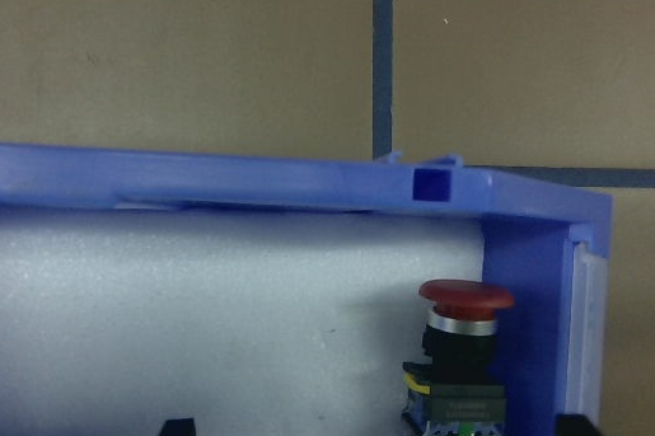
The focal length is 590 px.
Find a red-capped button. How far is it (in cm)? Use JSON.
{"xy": [461, 299], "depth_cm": 23.2}
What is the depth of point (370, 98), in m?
0.288
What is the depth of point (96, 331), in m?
0.251
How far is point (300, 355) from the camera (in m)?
0.260
